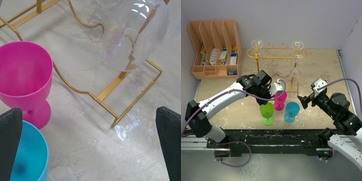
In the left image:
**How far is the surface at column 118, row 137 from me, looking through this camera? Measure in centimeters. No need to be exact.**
44 cm

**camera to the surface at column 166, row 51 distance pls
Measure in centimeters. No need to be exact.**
55 cm

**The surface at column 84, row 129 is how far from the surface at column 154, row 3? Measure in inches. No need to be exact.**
11 in

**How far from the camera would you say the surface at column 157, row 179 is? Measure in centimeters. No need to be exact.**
41 cm

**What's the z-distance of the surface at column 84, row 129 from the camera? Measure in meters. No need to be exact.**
0.43 m

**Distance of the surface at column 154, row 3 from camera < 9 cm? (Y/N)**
N

